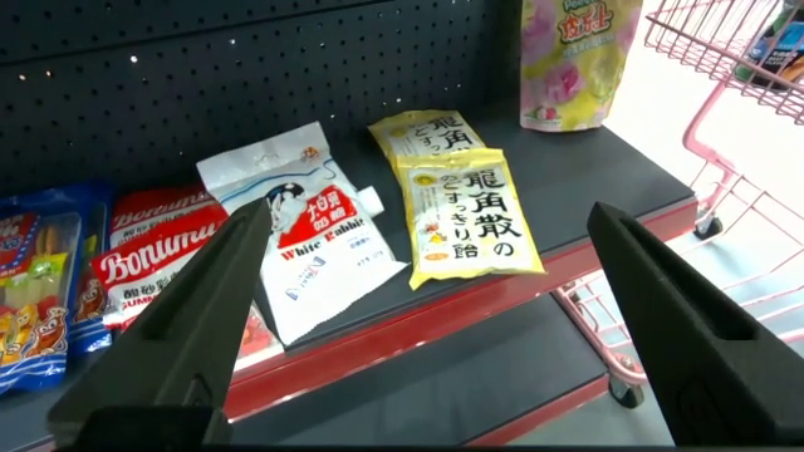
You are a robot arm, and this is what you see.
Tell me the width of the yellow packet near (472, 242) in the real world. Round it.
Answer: Roughly 5 inches
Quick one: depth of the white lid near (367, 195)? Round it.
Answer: Roughly 18 inches
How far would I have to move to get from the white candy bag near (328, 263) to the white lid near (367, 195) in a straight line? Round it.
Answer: Roughly 4 inches
